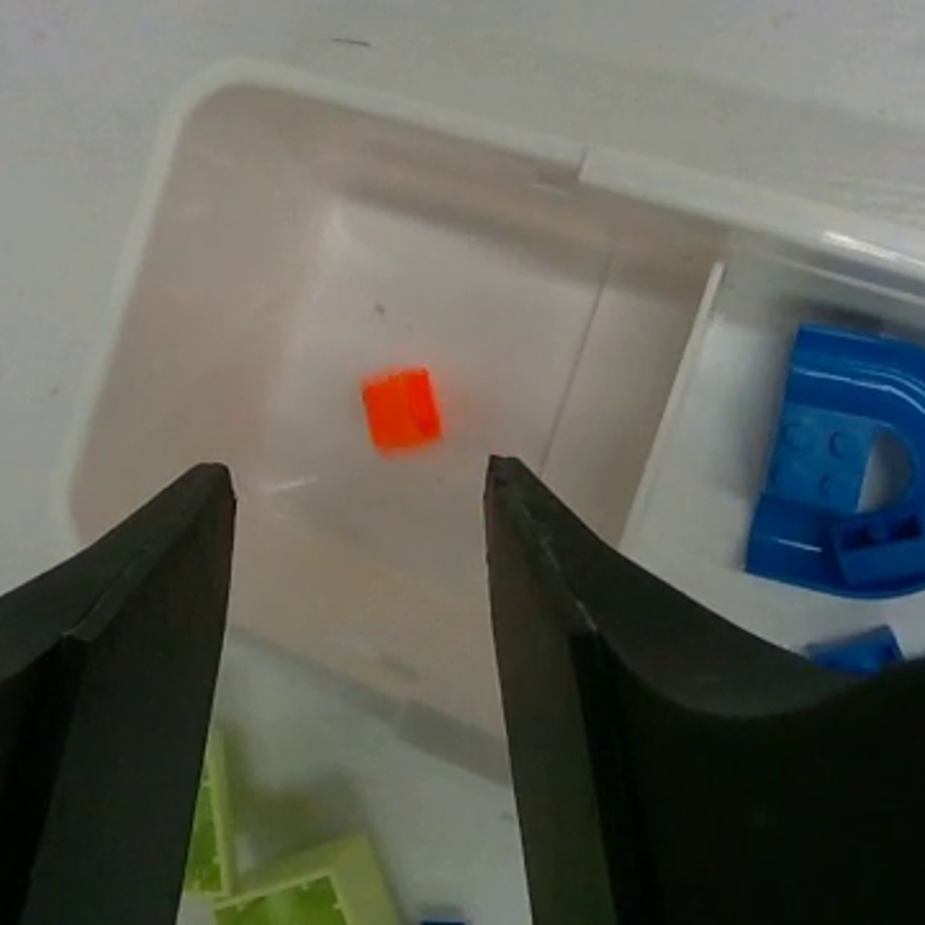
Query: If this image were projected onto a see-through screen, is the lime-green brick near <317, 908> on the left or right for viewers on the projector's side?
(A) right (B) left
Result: B
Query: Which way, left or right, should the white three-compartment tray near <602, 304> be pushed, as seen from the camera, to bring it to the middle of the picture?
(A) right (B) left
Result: B
